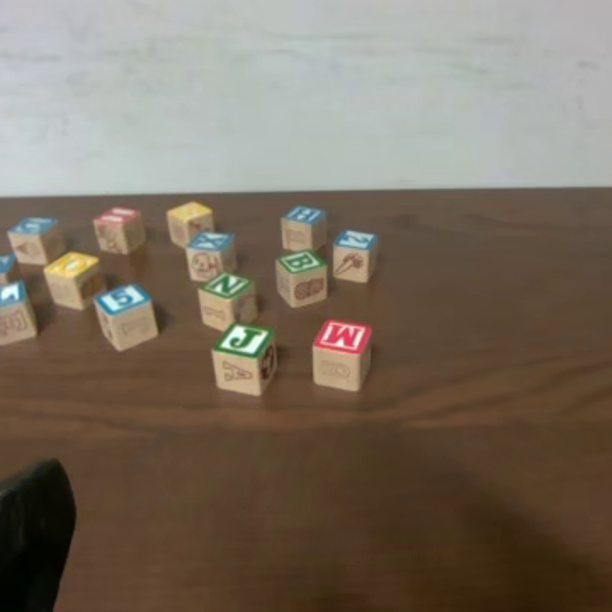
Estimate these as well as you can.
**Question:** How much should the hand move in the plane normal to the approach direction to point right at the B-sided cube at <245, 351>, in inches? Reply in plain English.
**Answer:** The alignment correction needed for the B-sided cube at <245, 351> in the end effector's frame is 2.2 in to the left and 3.6 in down.

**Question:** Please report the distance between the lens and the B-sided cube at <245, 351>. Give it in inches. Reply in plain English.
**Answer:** The depth of the B-sided cube at <245, 351> is 12.9 in.

